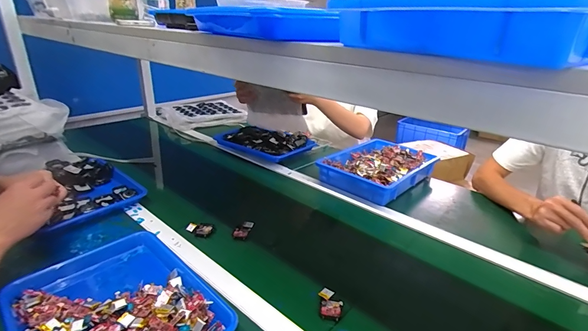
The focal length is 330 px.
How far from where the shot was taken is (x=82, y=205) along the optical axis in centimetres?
77.2

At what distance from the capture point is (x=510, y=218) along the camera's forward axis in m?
0.830

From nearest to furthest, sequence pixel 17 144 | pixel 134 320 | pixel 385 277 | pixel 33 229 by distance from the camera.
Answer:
pixel 134 320 < pixel 33 229 < pixel 17 144 < pixel 385 277

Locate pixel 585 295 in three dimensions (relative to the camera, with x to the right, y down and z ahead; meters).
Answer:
(0.554, 0.246, 0.627)

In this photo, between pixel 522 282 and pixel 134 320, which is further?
pixel 522 282

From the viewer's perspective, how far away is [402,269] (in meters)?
1.234

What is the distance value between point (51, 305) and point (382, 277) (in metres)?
1.031

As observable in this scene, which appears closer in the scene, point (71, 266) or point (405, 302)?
point (71, 266)

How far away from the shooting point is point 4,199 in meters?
0.545

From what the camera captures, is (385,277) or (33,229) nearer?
(33,229)

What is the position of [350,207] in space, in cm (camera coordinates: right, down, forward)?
(19.4, 14.4, 112.5)

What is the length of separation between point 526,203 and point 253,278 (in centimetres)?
66.8

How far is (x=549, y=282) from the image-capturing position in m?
0.677

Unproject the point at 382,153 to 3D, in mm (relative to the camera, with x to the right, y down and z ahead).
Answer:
(279, -36, 1046)

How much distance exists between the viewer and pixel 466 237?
31.07 inches

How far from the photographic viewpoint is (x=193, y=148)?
1.347m

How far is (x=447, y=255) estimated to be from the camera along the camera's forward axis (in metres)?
1.077

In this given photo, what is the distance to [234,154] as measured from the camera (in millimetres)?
1162

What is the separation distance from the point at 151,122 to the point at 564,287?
4.918 ft

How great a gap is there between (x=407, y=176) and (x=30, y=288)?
0.841 m

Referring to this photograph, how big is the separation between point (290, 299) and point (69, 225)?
19.32 inches

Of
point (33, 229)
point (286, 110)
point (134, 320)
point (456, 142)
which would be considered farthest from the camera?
point (456, 142)

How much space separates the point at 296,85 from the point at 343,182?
56.5 cm
